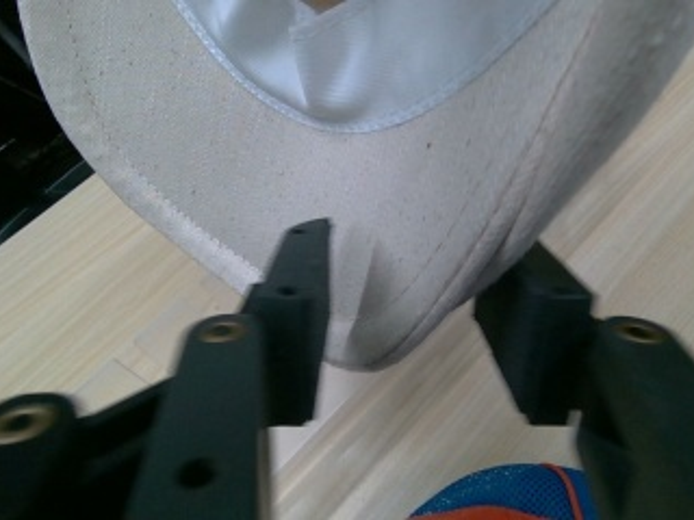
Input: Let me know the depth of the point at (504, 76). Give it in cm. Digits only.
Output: 9.0
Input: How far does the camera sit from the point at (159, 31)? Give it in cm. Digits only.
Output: 16.6
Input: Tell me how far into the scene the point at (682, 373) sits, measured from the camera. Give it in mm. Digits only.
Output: 62
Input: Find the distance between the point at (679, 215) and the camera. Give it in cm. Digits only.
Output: 23.3
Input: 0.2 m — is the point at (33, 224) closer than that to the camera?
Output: No.
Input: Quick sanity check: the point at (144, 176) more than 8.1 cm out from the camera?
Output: Yes.
